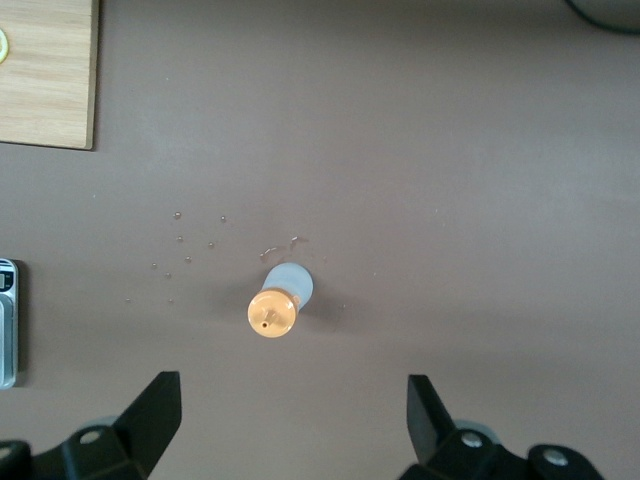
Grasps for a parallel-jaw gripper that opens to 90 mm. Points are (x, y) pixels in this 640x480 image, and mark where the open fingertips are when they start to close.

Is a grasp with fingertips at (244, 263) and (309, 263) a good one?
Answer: No

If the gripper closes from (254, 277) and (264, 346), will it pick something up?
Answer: Yes

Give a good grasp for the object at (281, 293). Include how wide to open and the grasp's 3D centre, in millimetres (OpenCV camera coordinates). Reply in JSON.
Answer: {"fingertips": [[248, 289], [304, 322]], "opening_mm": 74, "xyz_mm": [-52, 73, 439]}

